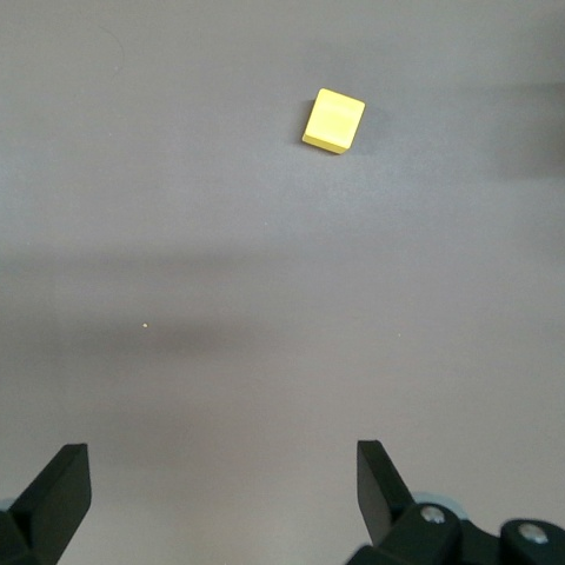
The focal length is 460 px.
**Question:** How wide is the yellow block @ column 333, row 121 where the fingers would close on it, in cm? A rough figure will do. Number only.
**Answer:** 5

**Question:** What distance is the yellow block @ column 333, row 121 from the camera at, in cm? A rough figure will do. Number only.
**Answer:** 48

